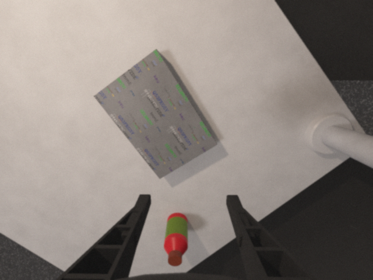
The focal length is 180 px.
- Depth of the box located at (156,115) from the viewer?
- Its depth is about 13.8 inches.
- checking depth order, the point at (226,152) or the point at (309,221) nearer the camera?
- The point at (226,152) is in front.
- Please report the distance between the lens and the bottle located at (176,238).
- It's 15.5 inches away.
